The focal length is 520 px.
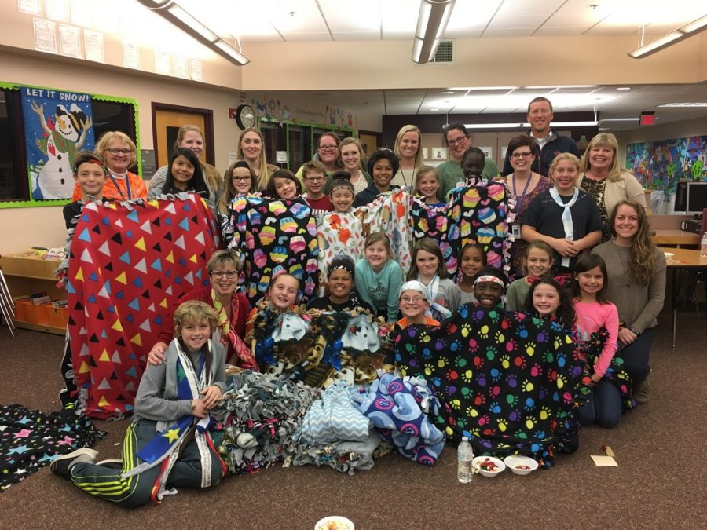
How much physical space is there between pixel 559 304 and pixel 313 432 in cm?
158

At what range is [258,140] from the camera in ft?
13.7

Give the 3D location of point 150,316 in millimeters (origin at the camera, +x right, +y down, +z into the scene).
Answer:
(-1272, 325, 3244)

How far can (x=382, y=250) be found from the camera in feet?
10.9

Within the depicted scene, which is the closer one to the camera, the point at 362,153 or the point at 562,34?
the point at 362,153

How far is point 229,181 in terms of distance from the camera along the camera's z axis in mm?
3719

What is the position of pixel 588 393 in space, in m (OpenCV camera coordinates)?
(1.32, 0.72, 2.91)

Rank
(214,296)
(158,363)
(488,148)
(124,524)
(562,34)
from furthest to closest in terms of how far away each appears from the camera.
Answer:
(488,148) > (562,34) > (214,296) > (158,363) > (124,524)

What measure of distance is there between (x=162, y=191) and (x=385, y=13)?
404 cm

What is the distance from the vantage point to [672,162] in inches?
564

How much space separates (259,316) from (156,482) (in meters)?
1.05

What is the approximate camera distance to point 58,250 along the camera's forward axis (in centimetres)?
506

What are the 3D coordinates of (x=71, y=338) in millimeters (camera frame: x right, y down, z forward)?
(-1679, 440, 3086)

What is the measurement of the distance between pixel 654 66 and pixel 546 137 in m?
4.48

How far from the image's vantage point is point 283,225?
3475mm

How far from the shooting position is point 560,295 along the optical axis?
300 centimetres

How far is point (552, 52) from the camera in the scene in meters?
7.38

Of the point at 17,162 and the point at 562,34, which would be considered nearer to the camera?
the point at 17,162

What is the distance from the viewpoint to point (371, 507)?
88.9 inches

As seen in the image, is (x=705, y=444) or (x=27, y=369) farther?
(x=27, y=369)

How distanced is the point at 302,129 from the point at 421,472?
802cm

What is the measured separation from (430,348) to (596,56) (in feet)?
21.0

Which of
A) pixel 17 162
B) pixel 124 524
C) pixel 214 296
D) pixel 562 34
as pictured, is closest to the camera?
pixel 124 524
